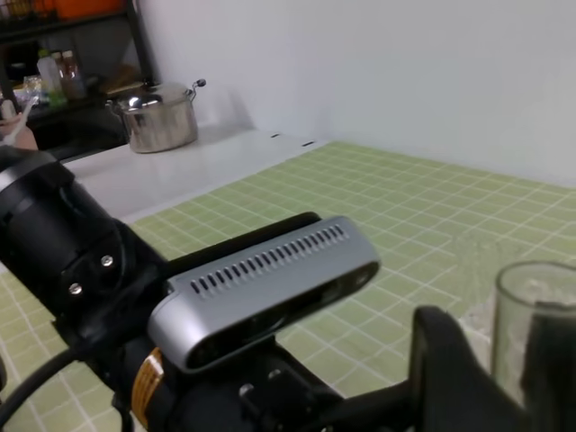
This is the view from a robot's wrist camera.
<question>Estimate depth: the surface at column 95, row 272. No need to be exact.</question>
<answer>about 27 centimetres</answer>
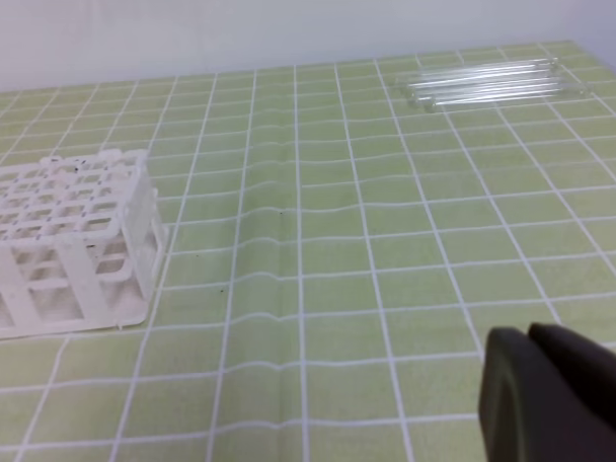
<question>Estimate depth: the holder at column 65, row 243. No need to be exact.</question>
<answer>about 32 centimetres</answer>
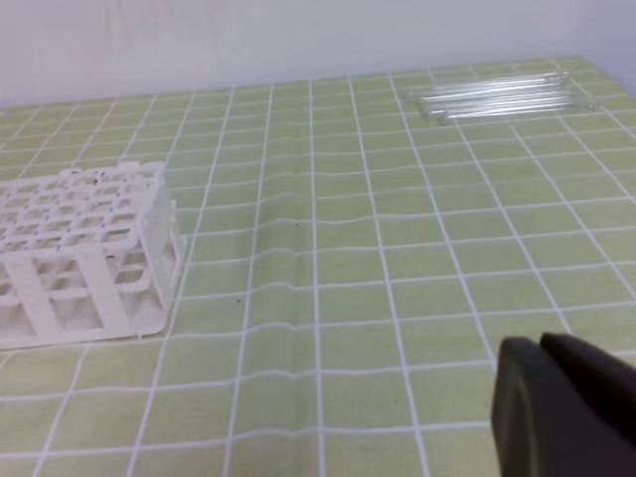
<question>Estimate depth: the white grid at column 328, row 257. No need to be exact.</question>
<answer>about 41 centimetres</answer>
